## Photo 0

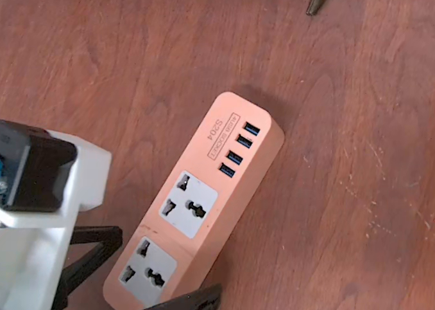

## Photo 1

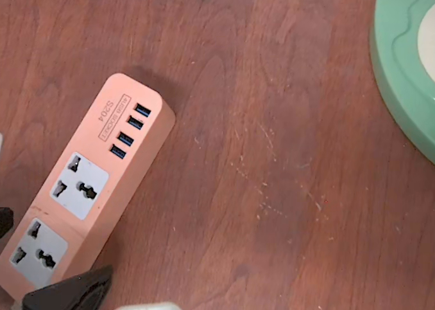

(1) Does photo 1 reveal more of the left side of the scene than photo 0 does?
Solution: No.
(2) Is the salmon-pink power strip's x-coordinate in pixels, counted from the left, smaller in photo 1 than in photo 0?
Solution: Yes.
